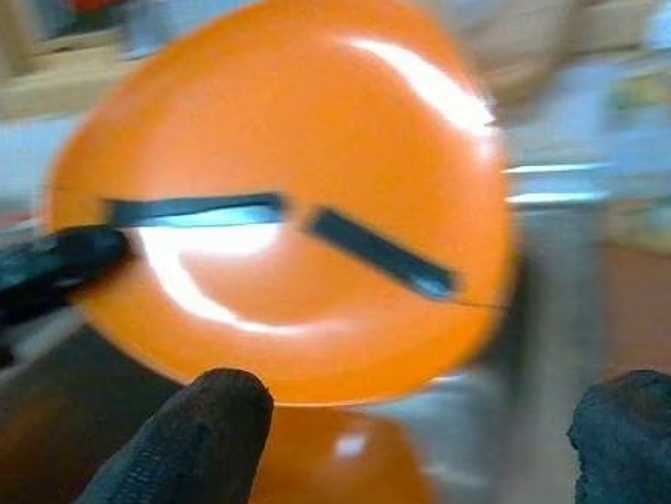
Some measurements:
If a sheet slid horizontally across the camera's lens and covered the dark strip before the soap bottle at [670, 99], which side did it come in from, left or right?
left
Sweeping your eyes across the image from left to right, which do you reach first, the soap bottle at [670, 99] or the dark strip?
the dark strip
